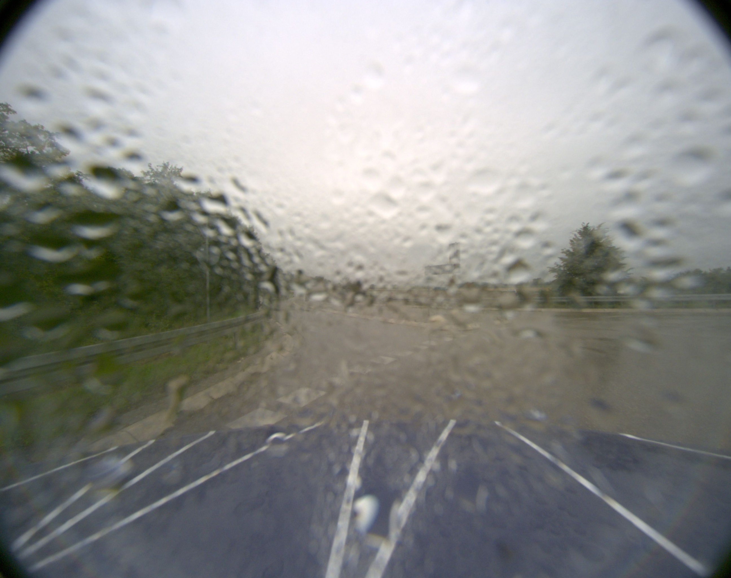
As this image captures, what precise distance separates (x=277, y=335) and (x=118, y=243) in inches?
366

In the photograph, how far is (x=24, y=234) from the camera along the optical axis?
708cm

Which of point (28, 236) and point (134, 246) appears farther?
point (134, 246)

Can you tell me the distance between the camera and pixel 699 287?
1689 centimetres

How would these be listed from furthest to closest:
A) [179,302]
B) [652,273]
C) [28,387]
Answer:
1. [652,273]
2. [179,302]
3. [28,387]

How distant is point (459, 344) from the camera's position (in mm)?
7794

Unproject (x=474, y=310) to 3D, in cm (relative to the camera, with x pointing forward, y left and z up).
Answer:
(1976, -825, -140)

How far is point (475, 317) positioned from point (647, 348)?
20.7 ft

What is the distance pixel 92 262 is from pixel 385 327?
37.8 ft

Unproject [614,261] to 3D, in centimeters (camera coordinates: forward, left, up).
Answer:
(1845, -1778, 218)

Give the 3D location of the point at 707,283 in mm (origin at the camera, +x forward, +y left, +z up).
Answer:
(17754, -23554, 597)

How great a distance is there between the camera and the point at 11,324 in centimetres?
498

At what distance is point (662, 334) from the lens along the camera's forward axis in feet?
27.5

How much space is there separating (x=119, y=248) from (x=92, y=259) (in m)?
4.14

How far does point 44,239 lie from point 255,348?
733 cm

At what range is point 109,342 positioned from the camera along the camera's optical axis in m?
7.77

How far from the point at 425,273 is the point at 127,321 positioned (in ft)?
41.8

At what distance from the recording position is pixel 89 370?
112 inches

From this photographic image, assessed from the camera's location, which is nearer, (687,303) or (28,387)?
(28,387)

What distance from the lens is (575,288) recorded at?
62.5ft

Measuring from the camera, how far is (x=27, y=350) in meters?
5.18

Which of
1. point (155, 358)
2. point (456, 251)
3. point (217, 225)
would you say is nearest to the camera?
point (155, 358)
